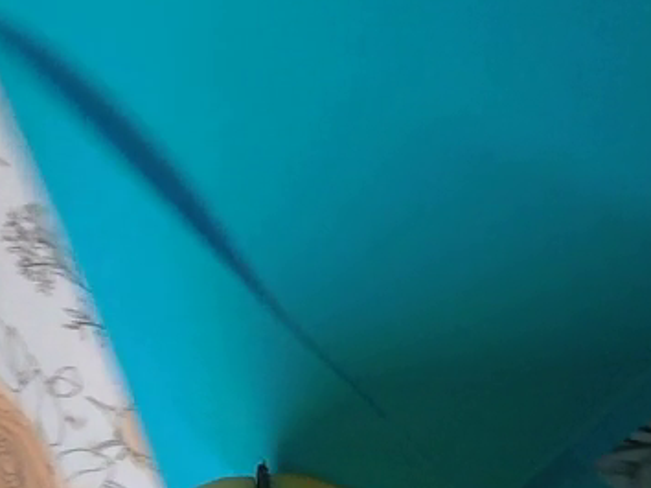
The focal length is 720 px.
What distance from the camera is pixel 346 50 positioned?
0.08 meters

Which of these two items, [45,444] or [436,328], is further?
[45,444]

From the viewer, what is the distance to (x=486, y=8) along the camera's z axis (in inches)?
2.79

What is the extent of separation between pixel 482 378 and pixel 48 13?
74 mm

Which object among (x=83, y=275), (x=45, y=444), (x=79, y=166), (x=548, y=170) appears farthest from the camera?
(x=45, y=444)

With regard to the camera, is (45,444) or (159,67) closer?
(159,67)

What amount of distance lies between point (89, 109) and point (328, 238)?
0.131 feet

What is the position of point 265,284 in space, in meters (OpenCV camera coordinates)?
(-0.007, 0.005, 0.085)

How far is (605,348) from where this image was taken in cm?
7.9

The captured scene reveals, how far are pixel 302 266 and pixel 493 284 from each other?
21 mm

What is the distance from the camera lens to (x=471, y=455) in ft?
0.27

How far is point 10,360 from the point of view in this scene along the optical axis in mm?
154

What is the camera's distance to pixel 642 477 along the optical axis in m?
0.09

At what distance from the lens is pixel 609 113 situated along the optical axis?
69 mm

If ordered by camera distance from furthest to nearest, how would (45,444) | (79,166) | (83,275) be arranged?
1. (45,444)
2. (83,275)
3. (79,166)

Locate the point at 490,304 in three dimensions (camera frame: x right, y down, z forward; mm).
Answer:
(17, 6, 75)

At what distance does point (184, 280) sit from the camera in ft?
0.31

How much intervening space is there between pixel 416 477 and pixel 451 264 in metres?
0.03

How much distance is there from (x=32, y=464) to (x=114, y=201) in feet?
0.31

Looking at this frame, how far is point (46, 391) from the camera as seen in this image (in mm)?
149

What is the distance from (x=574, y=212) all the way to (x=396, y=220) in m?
0.02

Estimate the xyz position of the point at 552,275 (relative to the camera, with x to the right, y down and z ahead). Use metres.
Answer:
(0.022, 0.003, 0.074)

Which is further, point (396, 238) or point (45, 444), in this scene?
point (45, 444)
